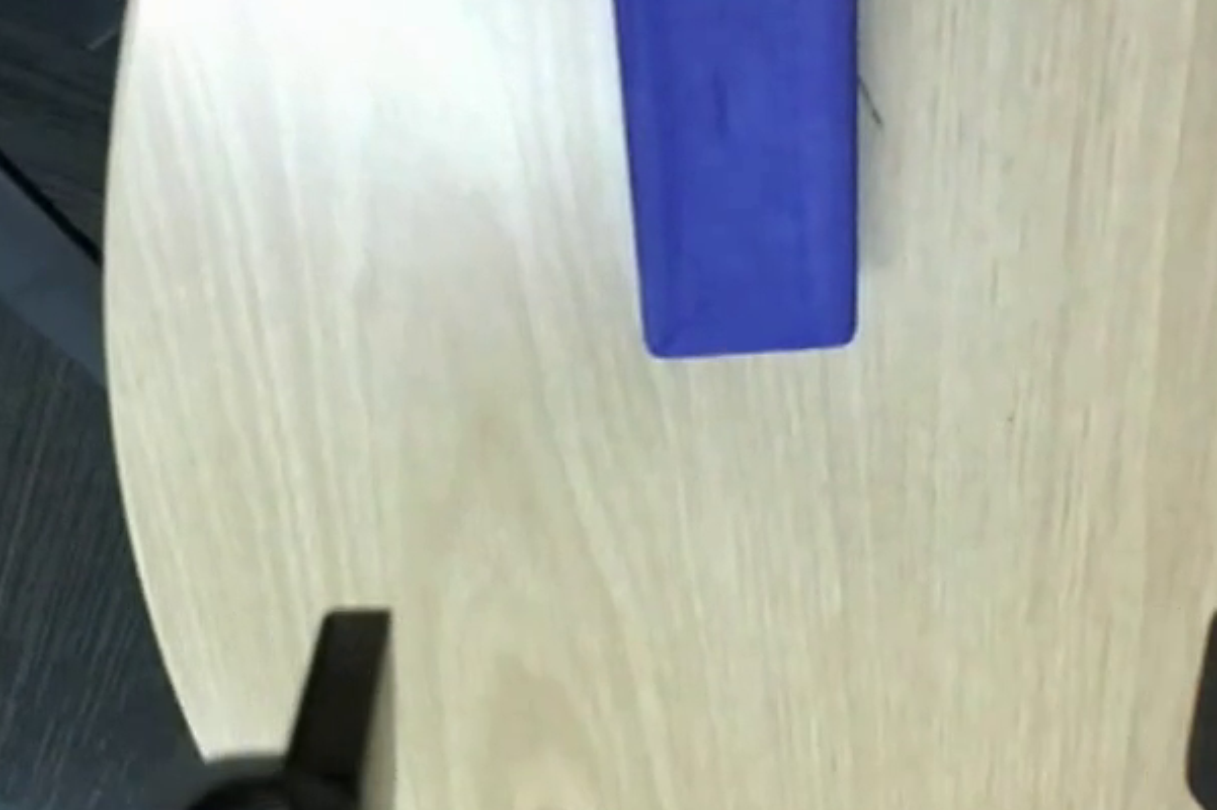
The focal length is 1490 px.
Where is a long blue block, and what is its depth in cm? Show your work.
Pixel: (736, 73)
Endpoints: (616, 64), (855, 62)
Span in pixels = √((855 − 616)² + (64 − 62)²) = 239 px
Physical span ≈ 5.1 cm
Depth = focal length × physical span / span in pixels = 1490 × 5.1 / 239 = 31.8 cm
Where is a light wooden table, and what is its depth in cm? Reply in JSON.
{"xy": [1025, 476], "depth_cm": 39.6}
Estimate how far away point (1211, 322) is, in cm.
36.7
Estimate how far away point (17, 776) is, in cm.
155.6
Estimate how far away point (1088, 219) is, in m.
0.355
